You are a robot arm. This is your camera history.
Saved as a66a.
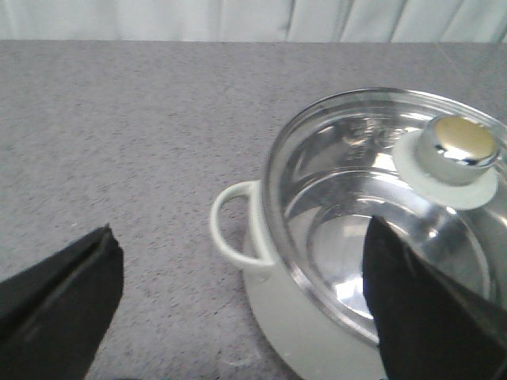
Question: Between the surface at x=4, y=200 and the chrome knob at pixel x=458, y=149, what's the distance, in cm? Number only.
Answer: 43.2

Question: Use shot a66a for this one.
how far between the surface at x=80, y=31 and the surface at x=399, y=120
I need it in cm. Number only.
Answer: 51.3

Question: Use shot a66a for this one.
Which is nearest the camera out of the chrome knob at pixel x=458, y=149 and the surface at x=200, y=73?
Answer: chrome knob at pixel x=458, y=149

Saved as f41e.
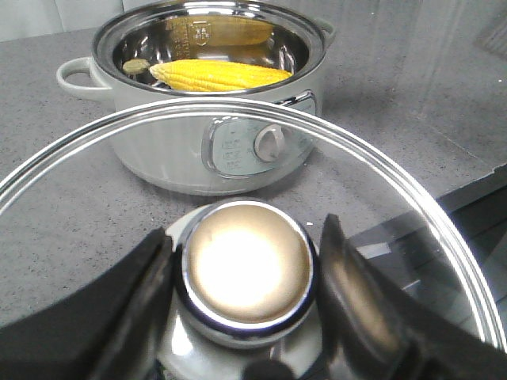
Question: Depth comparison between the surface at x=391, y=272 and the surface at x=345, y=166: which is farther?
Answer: surface at x=345, y=166

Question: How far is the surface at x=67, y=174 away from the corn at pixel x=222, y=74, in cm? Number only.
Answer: 20.9

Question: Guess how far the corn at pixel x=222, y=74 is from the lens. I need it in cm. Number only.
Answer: 44.0

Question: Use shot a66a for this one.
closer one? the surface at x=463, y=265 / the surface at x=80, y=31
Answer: surface at x=463, y=265

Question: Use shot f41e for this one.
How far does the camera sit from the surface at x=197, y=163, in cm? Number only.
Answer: 35.9

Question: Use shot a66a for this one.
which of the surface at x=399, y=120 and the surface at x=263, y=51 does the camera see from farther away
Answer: surface at x=263, y=51

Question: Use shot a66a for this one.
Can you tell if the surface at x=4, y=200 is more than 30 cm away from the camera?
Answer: yes

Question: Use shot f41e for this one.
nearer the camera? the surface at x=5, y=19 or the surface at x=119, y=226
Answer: surface at x=119, y=226

